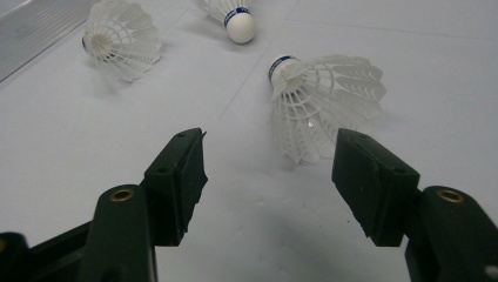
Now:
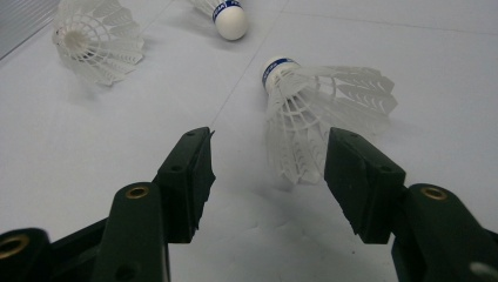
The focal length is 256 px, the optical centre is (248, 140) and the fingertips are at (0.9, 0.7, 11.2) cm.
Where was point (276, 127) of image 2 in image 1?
[280, 115]
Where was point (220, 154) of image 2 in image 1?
[229, 140]
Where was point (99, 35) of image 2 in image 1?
[121, 38]
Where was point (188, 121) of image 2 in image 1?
[200, 113]
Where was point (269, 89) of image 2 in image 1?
[274, 82]
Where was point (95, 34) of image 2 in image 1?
[118, 37]
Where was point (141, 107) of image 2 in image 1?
[158, 100]
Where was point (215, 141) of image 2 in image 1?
[225, 129]
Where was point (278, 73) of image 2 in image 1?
[283, 68]
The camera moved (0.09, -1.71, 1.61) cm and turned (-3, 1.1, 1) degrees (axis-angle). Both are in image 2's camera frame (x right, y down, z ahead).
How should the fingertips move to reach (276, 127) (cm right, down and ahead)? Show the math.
Match in image 1: (280, 115)
Lens distortion: small
Corrected for the turn = (280, 115) rotated by (3, -1.1, -1) degrees = (275, 101)
Shift in y = 101 − 127 = -26 px
Pixels from centre = 101 − 140 = -39 px
Depth = (focal length × move down − pixels from centre × move ahead) / shift = (256 × (-1.71) − (-39) × 1.61) / (-26) = (-437.76 − (-62.79)) / (-26) = -374.97 / (-26) = 14.4 cm
Right of the camera = (x − centre x) × depth / focal length = (276 − 248) × 14.4 / 256 = 1.6 cm
Down from the camera = (y − centre y) × depth / focal length = (127 − 140) × 14.4 / 256 = -0.7 cm
Offset = (right, down, depth) − fingertips = (1.6, -0.7, 14.4) − (0.9, 0.7, 11.2) = (0.7, -1.4, 3.2) cm
Would the fingertips close on that exact spot? no
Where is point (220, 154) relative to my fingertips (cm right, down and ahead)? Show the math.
Match in image 1: (229, 140)
Lens distortion: small
Corrected for the turn = (229, 140) rotated by (3, -1.1, -1) degrees = (224, 127)
Shift in y = 127 − 154 = -27 px
Pixels from centre = 127 − 140 = -13 px
Depth = (focal length × move down − pixels from centre × move ahead) / shift = (256 × (-1.71) − (-13) × 1.61) / (-27) = (-437.76 − (-20.93)) / (-27) = -416.83 / (-27) = 15.4 cm
Right of the camera = (x − centre x) × depth / focal length = (220 − 248) × 15.4 / 256 = -1.7 cm
Down from the camera = (y − centre y) × depth / focal length = (154 − 140) × 15.4 / 256 = 0.8 cm
Offset = (right, down, depth) − fingertips = (-1.7, 0.8, 15.4) − (0.9, 0.7, 11.2) = (-2.6, 0.1, 4.2) cm
Would the fingertips close on that exact spot? no
